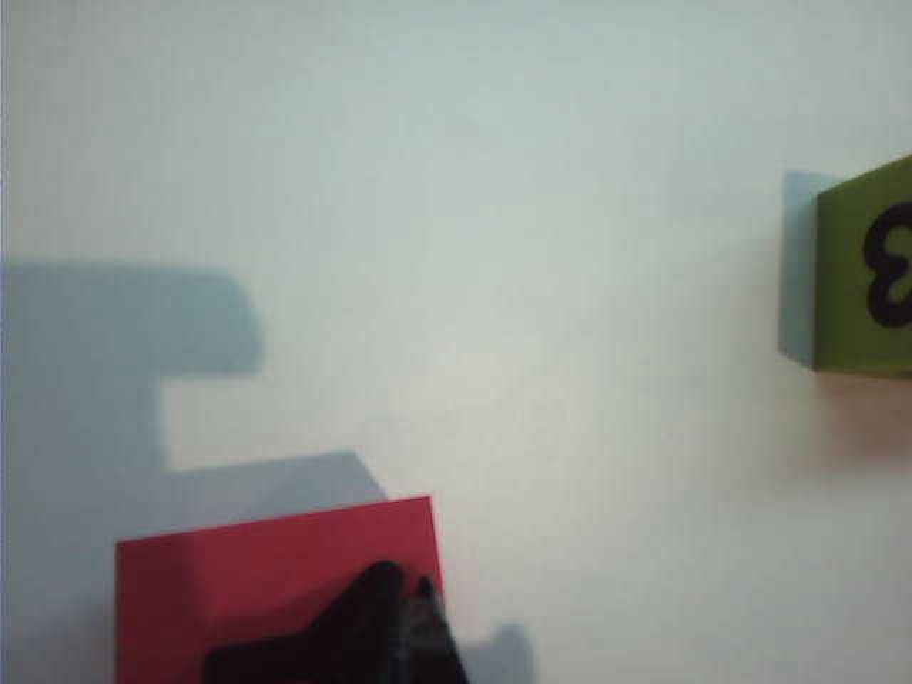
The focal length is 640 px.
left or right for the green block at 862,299 Right.
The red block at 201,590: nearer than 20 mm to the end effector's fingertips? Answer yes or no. No.
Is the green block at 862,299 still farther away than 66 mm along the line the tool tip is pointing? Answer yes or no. Yes.
